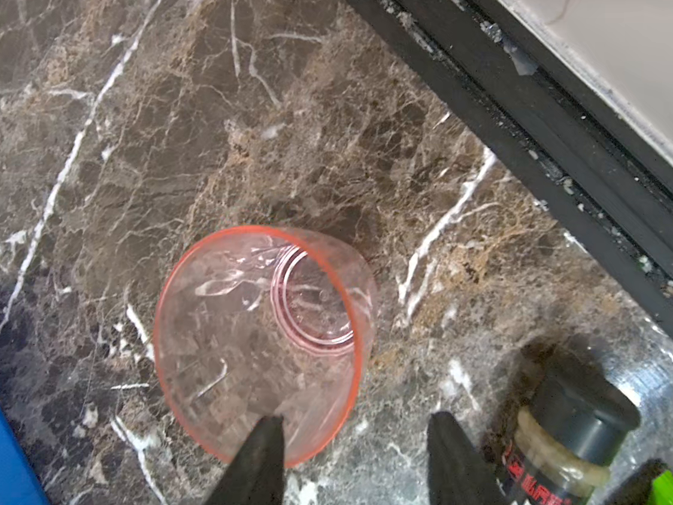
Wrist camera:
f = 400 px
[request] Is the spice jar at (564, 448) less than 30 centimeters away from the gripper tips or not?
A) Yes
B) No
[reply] A) Yes
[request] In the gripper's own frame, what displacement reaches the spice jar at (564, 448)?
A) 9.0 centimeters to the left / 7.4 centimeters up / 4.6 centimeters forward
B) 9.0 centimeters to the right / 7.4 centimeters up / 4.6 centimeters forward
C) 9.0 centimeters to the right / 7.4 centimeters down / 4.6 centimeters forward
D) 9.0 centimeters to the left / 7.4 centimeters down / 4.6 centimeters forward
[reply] C) 9.0 centimeters to the right / 7.4 centimeters down / 4.6 centimeters forward
